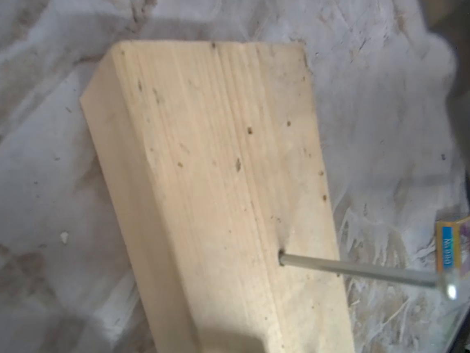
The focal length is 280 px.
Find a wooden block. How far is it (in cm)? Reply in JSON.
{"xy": [202, 121], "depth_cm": 8.3}
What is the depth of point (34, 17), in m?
0.092
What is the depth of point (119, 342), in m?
0.108
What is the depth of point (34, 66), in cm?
9.2
